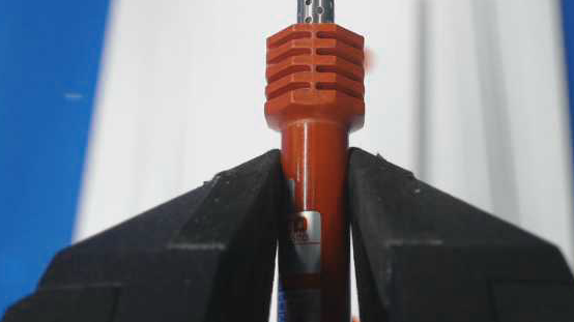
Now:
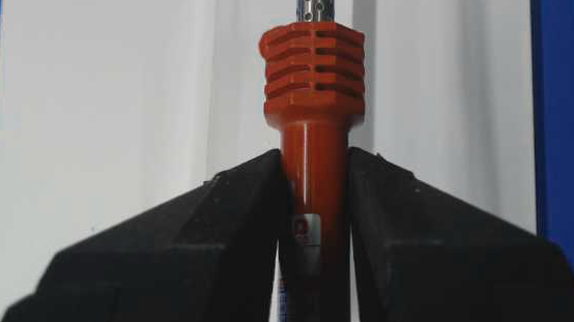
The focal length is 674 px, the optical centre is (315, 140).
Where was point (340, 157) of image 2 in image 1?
on the gripper
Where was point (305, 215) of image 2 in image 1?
moved
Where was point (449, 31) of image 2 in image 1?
[495, 171]
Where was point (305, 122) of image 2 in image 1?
moved
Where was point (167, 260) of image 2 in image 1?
on the gripper
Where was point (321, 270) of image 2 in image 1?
moved
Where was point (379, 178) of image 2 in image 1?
on the gripper
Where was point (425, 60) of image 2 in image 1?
[475, 198]
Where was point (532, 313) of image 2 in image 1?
on the gripper
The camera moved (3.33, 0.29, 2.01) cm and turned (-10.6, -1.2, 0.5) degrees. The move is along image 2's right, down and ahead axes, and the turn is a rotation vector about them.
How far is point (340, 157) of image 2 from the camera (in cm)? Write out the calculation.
In image 1: it moves with the camera, so can't triangulate
Estimated depth: about 14.8 cm
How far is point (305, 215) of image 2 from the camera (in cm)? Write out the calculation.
In image 1: it moved, so can't triangulate
Estimated depth: about 14.3 cm
